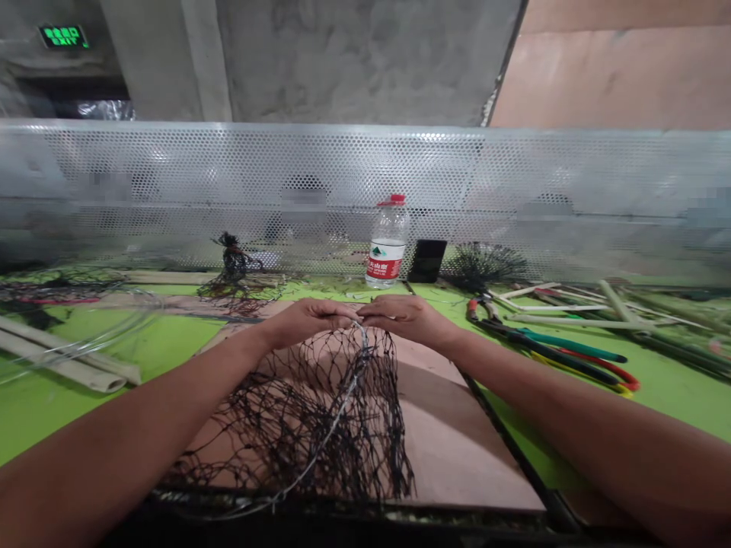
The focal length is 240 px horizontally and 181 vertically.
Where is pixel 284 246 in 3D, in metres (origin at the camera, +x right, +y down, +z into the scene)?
(-0.390, -0.171, 1.107)

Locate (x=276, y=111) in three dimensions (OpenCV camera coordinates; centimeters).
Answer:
(-72.6, -174.2, 186.7)

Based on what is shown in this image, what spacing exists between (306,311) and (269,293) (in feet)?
1.084

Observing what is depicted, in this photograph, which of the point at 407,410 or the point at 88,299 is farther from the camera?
the point at 88,299

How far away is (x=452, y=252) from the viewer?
0.731 meters

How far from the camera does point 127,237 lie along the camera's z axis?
97.3 centimetres

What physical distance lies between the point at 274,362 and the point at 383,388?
163 mm

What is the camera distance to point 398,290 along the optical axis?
696mm

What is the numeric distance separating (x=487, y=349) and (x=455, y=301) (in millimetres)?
350

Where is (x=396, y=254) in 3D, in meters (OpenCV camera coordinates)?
(0.077, -0.067, 0.637)

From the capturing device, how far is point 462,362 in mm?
312

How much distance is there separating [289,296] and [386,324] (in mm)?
351

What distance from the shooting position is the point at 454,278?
29.68 inches

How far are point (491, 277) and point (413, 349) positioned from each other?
1.533 feet

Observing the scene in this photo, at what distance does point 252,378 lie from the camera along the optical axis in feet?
1.010

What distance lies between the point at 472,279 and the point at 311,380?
21.37 inches

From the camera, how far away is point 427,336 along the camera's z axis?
0.314 m

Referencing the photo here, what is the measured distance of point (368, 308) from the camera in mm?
318

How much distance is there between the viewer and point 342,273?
2.559ft
